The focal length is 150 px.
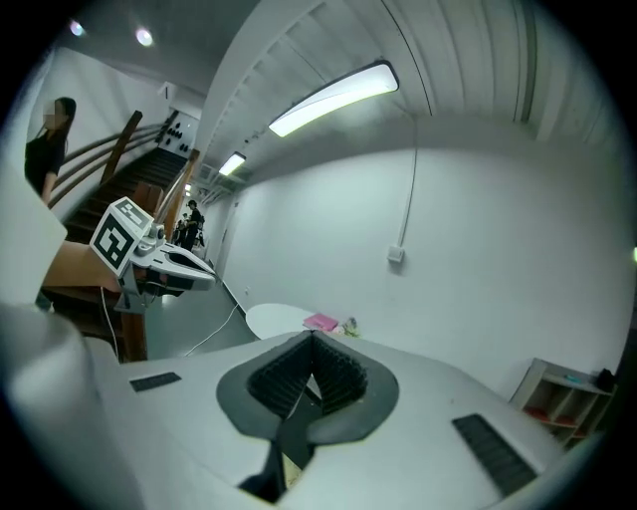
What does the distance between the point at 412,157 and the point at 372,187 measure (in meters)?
0.368

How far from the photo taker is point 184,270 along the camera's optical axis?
0.657ft

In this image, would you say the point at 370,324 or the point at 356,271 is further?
the point at 356,271

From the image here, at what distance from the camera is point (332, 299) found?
3.487 ft

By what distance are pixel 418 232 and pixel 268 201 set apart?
74.64 inches

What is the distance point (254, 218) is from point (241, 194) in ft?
4.245

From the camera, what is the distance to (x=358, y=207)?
1.072 meters

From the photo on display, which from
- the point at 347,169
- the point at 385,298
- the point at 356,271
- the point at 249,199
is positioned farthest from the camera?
the point at 249,199

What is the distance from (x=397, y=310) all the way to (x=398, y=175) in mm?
889

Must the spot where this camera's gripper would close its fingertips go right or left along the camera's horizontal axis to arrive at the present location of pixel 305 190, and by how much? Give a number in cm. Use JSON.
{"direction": "left", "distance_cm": 13.2}

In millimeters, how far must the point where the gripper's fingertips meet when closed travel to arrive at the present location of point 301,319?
894

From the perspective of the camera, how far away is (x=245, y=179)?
2967 millimetres

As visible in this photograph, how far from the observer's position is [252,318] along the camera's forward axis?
0.735 metres

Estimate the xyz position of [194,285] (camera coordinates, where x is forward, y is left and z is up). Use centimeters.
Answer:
(20.9, 20.8, -5.0)

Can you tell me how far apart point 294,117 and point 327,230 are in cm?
98.9

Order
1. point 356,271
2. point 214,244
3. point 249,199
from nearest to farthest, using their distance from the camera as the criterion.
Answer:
point 356,271 < point 249,199 < point 214,244

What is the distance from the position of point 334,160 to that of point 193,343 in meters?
2.239

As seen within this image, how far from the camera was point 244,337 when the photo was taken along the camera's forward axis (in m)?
1.488

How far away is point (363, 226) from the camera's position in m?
1.020

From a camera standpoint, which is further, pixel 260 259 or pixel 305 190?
pixel 260 259

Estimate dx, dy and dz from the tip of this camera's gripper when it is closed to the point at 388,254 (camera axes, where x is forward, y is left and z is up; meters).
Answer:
(0.739, -0.426, 0.060)

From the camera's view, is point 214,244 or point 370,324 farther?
point 214,244

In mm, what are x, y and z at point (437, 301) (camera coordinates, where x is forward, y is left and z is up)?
(648, -624, -239)

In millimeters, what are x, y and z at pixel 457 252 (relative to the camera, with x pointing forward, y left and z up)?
(623, -730, 17)

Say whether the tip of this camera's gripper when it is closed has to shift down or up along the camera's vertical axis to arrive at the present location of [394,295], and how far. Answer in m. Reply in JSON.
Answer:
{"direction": "down", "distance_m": 0.178}

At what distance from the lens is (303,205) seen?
1489mm

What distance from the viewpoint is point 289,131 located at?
1.144 metres
